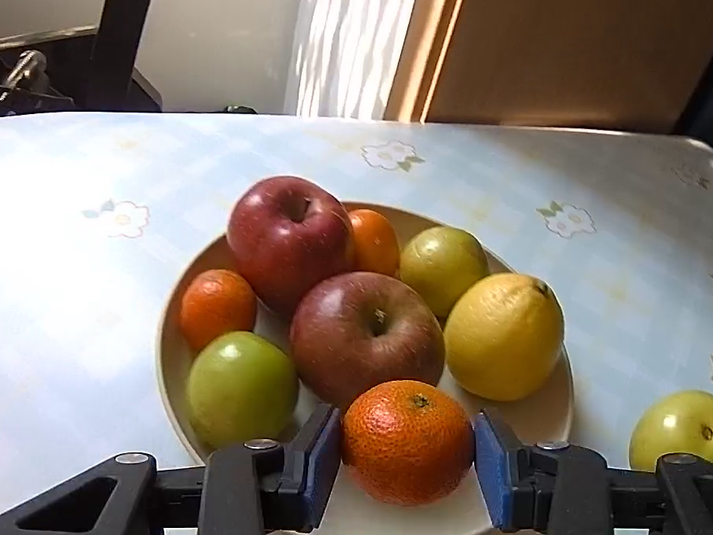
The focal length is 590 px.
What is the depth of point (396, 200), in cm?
38.7
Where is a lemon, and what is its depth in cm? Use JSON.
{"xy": [504, 331], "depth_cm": 25.2}
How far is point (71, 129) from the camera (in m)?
0.362
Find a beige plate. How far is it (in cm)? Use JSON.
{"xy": [360, 523], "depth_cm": 22.6}
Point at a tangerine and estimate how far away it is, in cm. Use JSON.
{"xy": [408, 444], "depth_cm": 14.3}
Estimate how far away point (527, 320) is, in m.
0.252
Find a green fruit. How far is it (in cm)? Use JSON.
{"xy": [443, 260], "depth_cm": 29.0}
